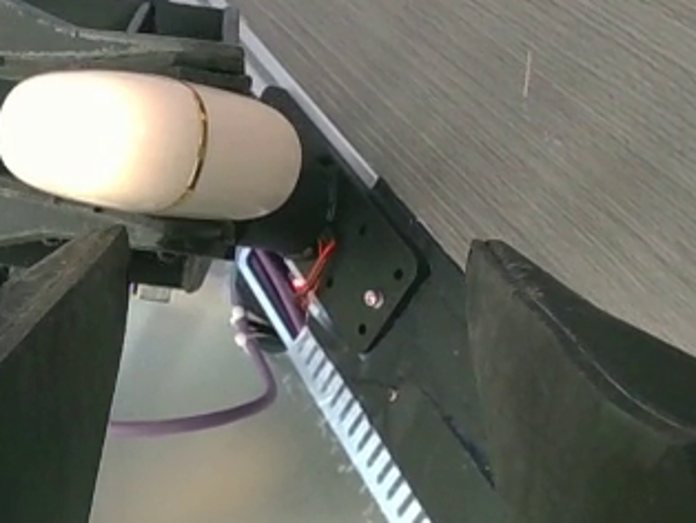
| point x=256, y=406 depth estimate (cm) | 50.0 |
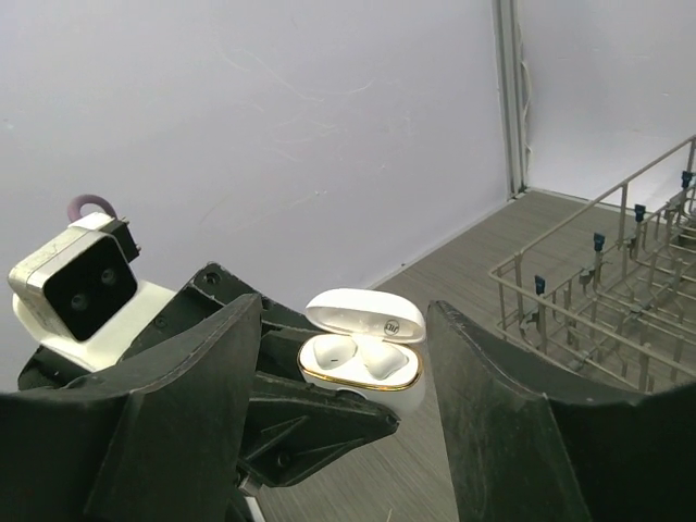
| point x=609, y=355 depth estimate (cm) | 48.5 |
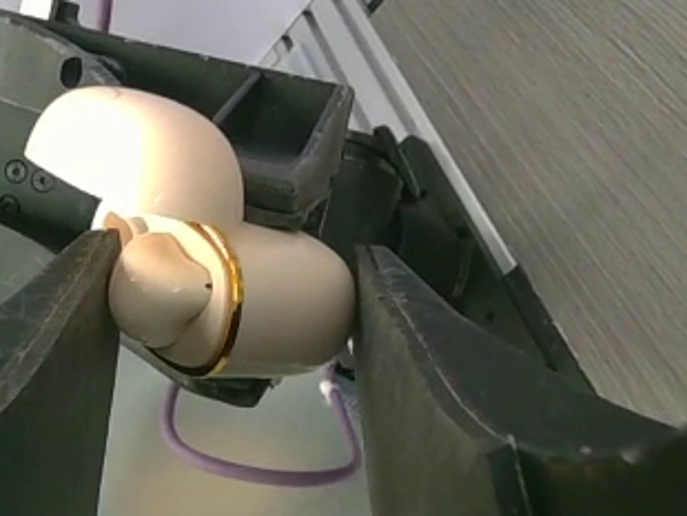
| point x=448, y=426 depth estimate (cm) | 8.2 |
